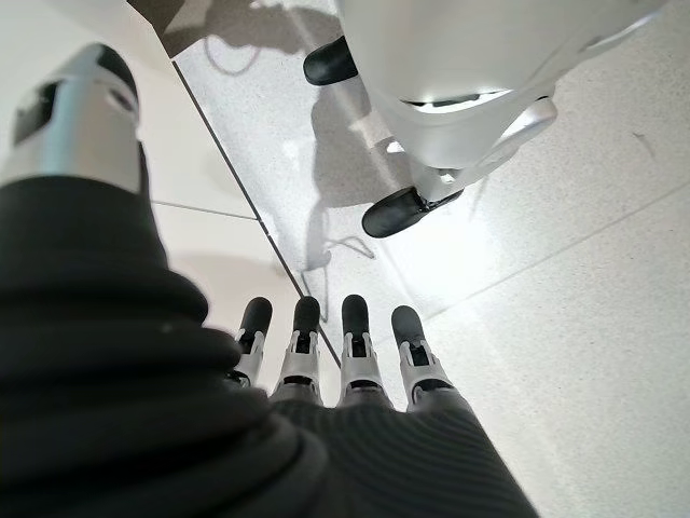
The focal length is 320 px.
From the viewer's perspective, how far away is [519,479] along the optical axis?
545mm

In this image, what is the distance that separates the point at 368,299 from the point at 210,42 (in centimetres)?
55.3

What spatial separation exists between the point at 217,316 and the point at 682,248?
70.2 cm

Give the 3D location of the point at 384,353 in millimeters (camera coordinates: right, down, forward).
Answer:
(119, 165, 572)

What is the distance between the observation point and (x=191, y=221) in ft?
1.082

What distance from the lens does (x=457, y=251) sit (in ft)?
1.793

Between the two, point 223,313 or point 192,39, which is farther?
point 192,39

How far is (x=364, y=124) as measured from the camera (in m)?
0.561

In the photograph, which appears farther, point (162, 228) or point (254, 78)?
point (254, 78)

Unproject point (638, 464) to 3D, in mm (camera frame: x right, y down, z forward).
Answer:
(534, 340, 514)

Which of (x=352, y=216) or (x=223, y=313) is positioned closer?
(x=223, y=313)

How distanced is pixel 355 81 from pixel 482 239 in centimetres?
34.9

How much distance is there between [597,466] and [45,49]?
904 mm

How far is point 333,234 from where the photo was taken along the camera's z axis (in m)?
0.576

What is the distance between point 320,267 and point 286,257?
0.066 meters

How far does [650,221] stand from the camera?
501 millimetres

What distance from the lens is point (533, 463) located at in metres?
0.542

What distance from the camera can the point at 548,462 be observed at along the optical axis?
21.19 inches

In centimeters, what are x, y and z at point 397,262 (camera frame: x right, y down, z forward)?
(13.9, 0.4, 56.1)

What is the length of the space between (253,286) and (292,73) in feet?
1.354

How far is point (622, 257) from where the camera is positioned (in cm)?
50.9
